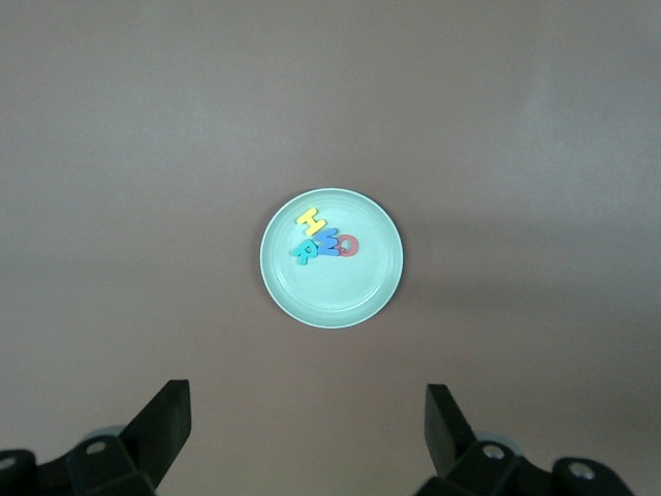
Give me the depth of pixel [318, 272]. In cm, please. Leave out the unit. 58.5
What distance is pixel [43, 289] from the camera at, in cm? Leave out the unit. 59.8
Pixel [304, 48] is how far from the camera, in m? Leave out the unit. 0.536
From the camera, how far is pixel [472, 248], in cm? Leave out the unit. 58.1
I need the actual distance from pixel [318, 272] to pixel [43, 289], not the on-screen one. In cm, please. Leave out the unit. 41.6
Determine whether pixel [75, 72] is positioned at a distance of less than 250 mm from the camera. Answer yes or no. No.
